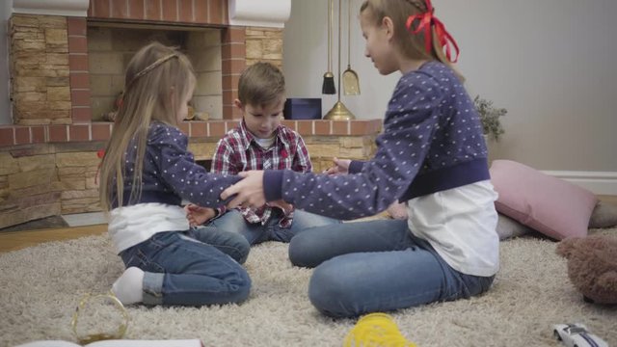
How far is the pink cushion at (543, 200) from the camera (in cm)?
189.5
